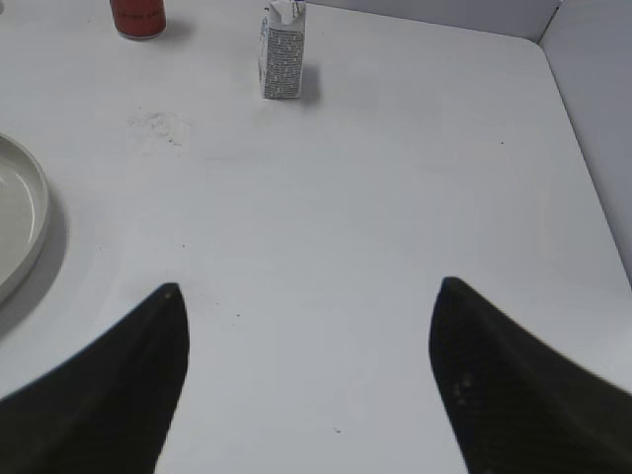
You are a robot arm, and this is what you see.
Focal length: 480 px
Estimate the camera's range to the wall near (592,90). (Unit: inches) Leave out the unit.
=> 21.3
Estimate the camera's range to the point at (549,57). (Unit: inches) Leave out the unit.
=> 25.8
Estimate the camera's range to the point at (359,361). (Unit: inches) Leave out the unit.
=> 13.5
